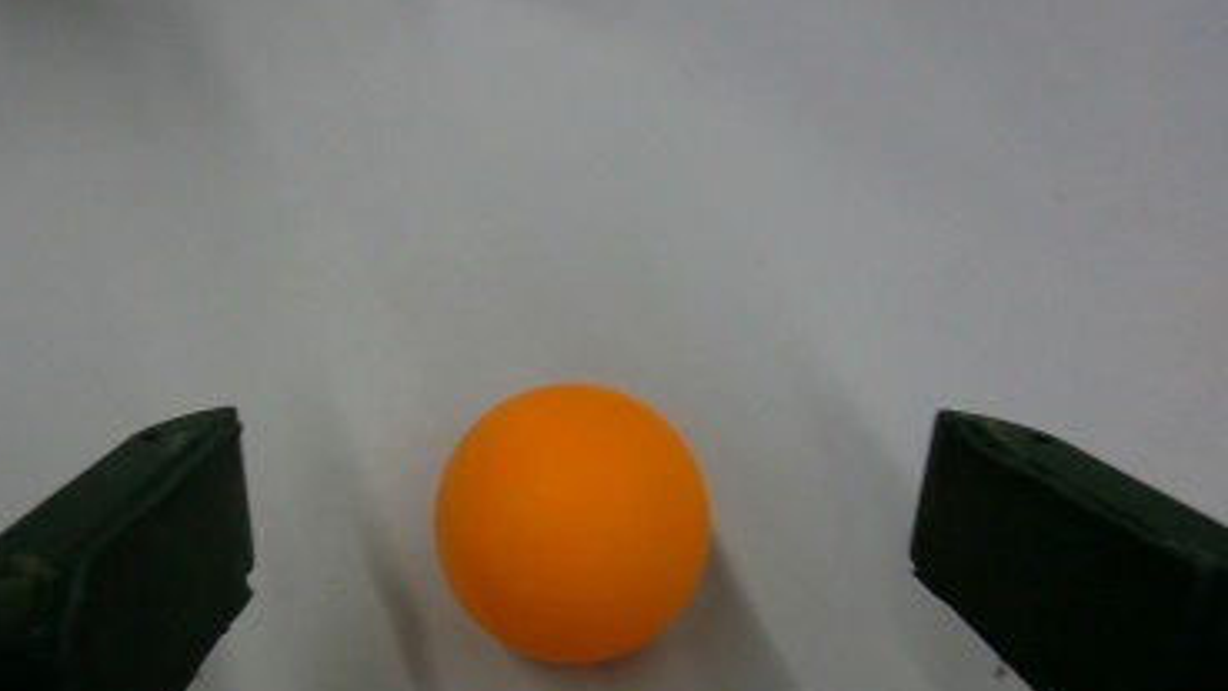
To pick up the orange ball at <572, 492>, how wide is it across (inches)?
1.5 inches.
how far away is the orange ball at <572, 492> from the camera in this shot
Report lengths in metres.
0.091 metres.
